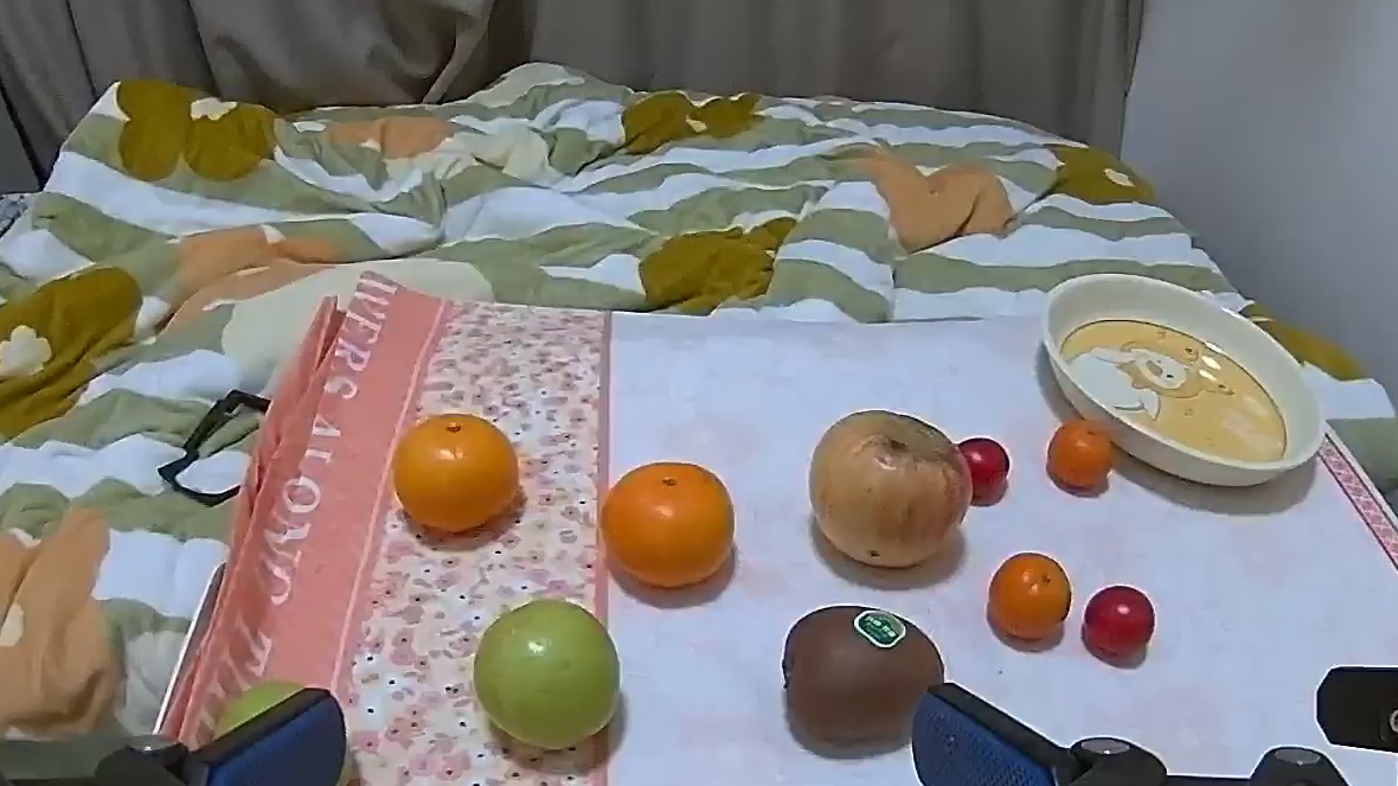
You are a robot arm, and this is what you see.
Which way would a fan aimed from the green apple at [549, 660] at the kiwi push the air, right or left as seen by the camera? right
To crop away whatever lies beyond the green apple, on the side opposite the kiwi, which edge of the image would you trim, left or right? left
